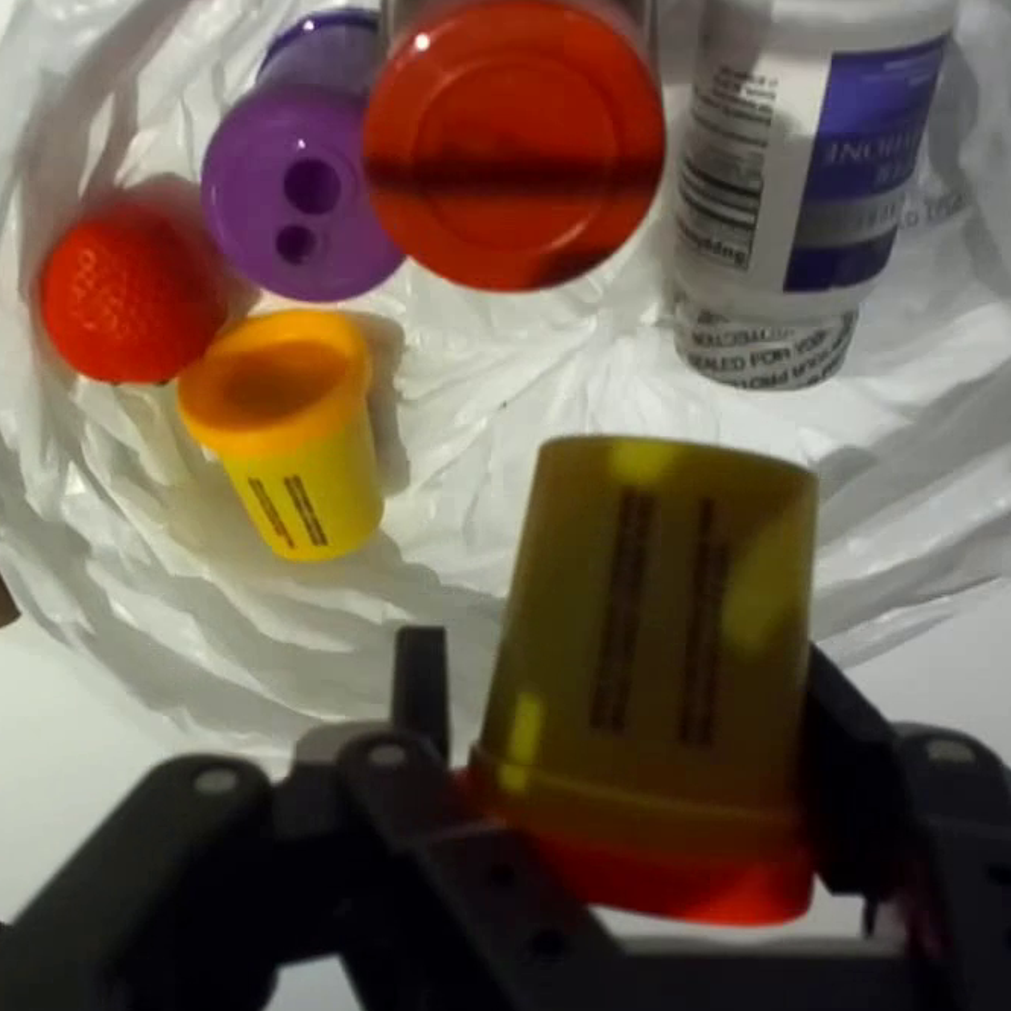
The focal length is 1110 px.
What's the real length of the yellow tub, longest dimension? Use a full sentence. The longest visible dimension of the yellow tub is 0.059 m.
is the yellow tub over 0.02 m wide yes
Which object lies further away from the lens, the blue-white bottle or the yellow tub? Use a full sentence. Of the pair the blue-white bottle and the yellow tub, the one farther out is the blue-white bottle.
